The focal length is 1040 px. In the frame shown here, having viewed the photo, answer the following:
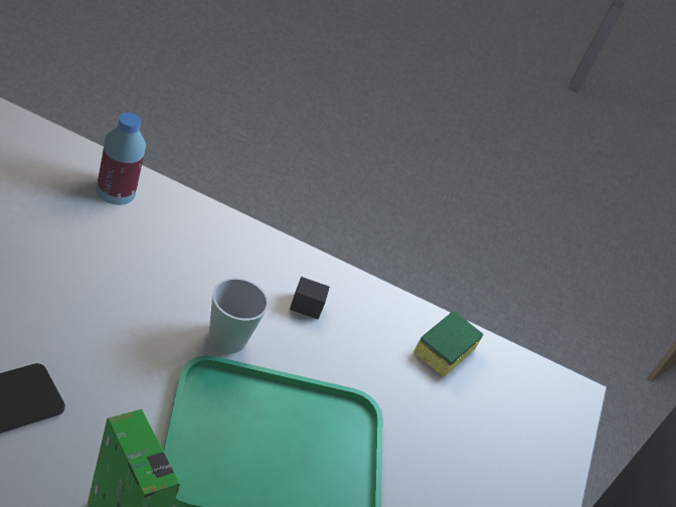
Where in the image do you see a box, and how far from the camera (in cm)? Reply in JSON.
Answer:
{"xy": [132, 466], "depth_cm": 101.8}

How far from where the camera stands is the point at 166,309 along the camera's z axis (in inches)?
54.81

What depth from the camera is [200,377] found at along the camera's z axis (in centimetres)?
132.3

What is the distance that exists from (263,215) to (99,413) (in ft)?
5.322

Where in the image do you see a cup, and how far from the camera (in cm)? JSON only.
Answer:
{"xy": [238, 305], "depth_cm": 138.3}

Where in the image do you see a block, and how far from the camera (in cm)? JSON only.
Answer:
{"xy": [309, 298], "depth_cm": 143.6}

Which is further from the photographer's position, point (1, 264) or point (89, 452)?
point (1, 264)

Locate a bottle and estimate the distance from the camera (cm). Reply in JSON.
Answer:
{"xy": [122, 161], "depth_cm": 145.2}

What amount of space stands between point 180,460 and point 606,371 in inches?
71.10

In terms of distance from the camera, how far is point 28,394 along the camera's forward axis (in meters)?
1.223

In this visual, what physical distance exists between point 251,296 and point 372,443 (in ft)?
0.810

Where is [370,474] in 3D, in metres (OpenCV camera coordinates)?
(0.041, 0.274, 1.292)

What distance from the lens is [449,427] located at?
1.389 metres

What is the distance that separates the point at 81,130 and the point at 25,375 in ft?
5.688

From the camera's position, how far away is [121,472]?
41.02 inches

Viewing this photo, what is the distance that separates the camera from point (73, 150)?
5.134ft

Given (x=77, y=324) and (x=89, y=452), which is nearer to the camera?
(x=89, y=452)

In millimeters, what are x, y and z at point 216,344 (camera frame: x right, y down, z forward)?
(-159, 119, 1361)

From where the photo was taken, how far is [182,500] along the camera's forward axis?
1176mm

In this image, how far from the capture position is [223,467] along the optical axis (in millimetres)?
1237
